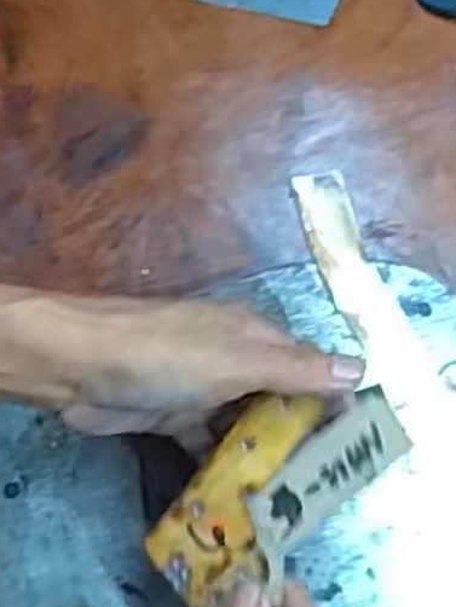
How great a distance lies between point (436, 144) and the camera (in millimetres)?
516

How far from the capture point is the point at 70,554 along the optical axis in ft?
1.504

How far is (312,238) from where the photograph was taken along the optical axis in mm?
505

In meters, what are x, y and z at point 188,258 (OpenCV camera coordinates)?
(-0.021, -0.024, 0.501)

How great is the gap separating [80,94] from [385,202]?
0.180 metres

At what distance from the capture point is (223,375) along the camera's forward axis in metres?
0.375

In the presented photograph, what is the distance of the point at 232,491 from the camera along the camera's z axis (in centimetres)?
40.7

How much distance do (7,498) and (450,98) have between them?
318 mm

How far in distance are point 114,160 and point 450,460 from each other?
238mm

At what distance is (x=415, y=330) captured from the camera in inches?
19.48

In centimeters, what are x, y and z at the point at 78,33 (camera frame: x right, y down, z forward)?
(-8.5, -15.4, 53.7)

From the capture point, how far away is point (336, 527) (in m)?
0.464

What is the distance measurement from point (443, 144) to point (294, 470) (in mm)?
216

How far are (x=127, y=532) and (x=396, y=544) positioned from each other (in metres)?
0.130

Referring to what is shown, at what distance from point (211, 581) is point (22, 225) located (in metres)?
0.213

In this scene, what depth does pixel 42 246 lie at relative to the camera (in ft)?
1.652

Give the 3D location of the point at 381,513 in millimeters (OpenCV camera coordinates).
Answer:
(76, 103, 466)

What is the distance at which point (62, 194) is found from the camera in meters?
0.511
